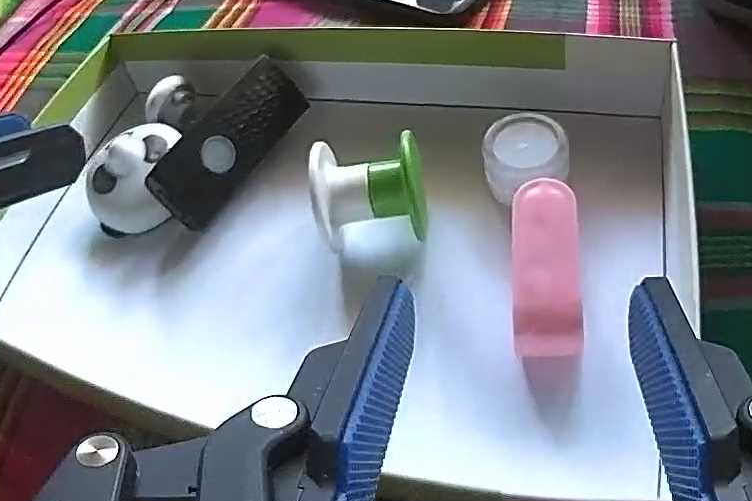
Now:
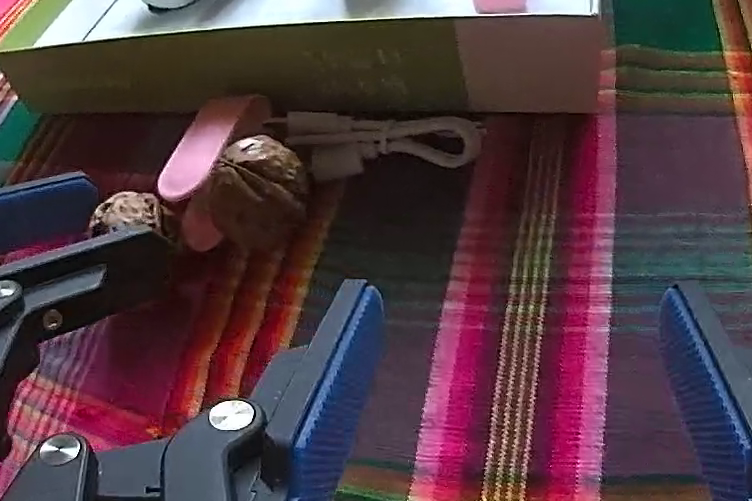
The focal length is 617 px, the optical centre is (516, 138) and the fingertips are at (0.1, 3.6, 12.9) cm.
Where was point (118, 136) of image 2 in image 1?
[74, 425]
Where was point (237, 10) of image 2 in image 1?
[205, 262]
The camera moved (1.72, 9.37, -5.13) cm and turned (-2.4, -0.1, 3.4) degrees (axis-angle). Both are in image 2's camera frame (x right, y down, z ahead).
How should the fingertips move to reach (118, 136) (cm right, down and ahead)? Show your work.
Same point in image 1: (74, 425)
Lens distortion: too large to triangulate
Estimated depth ≈ 19.6 cm
Right of the camera ≈ -14.9 cm
Down from the camera ≈ -0.1 cm
From the fingertips = (right, down, depth) - fingertips = (-14.9, -0.1, 19.6) - (0.1, 3.6, 12.9) = (-15.0, -3.7, 6.7) cm
If I closed now, would that point be between the fingertips? no
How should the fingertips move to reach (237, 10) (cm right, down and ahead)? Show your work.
Same point in image 1: (205, 262)
Lens distortion: too large to triangulate
Estimated depth ≈ 23.8 cm
Right of the camera ≈ -11.8 cm
Down from the camera ≈ -5.4 cm
From the fingertips = (right, down, depth) - fingertips = (-11.8, -5.4, 23.8) - (0.1, 3.6, 12.9) = (-11.9, -9.0, 10.9) cm
If I closed now, would that point be between the fingertips? no
